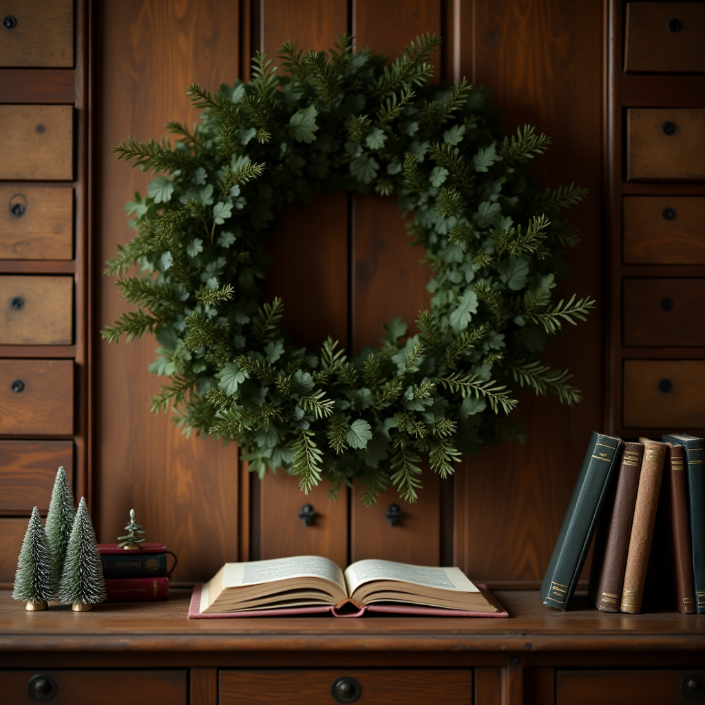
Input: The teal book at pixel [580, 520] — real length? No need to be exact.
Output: 0.19 meters
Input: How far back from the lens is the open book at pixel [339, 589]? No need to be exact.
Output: 1.04 meters
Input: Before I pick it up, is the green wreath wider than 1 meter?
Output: no
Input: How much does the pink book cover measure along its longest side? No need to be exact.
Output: 0.32 meters
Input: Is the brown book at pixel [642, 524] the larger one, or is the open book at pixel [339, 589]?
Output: the open book
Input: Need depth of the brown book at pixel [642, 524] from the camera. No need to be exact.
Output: 1.04 meters
